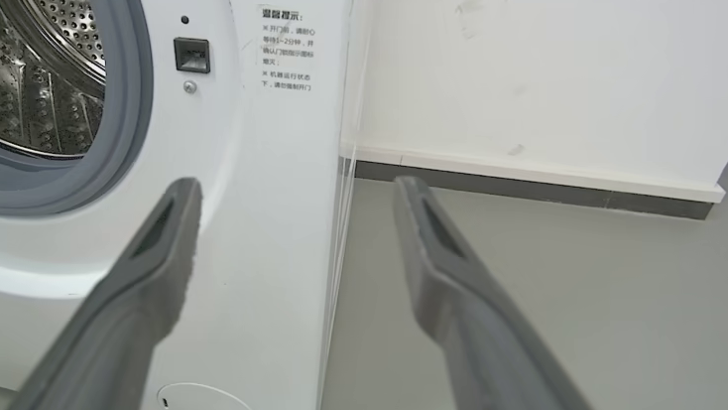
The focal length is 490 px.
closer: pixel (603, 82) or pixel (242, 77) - pixel (242, 77)
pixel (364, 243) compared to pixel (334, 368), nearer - pixel (334, 368)
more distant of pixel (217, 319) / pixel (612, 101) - pixel (612, 101)
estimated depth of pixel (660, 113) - 35.2 inches
